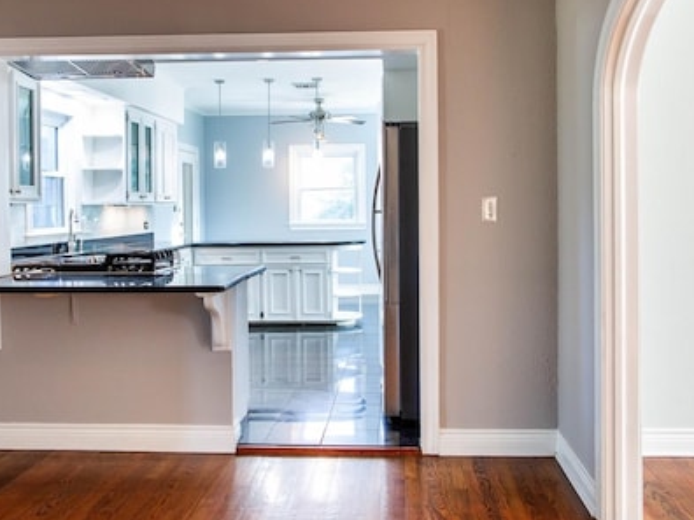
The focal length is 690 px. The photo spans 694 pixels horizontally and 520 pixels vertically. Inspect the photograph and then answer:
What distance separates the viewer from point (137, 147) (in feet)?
19.9

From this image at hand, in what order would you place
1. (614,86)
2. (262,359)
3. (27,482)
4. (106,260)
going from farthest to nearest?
(262,359) > (106,260) > (27,482) > (614,86)

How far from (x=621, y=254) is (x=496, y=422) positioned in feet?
3.94

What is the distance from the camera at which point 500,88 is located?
326cm

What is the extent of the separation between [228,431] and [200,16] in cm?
206

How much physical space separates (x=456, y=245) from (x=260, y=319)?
374 centimetres

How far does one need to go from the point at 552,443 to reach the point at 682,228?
1.21 m

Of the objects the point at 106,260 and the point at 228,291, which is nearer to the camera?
the point at 228,291

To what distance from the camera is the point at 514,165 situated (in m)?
3.28

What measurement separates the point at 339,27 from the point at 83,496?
2.40 meters

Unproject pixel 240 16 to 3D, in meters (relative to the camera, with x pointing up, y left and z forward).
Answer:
(1.19, 0.52, 3.30)

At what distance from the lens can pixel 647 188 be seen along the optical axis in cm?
327

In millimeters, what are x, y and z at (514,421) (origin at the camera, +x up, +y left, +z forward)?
(-781, -814, 3379)

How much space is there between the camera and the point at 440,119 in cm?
327

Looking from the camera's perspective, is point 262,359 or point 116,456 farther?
point 262,359

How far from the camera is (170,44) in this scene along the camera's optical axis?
332 cm

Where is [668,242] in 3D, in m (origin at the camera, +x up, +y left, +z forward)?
(0.09, -1.54, 3.28)

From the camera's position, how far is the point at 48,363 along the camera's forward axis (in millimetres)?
3526

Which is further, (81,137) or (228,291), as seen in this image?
(81,137)

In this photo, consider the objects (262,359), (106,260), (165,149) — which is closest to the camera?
(106,260)

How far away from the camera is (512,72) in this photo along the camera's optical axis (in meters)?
3.25

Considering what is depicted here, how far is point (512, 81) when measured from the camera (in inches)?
128

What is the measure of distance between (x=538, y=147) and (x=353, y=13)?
3.64 ft
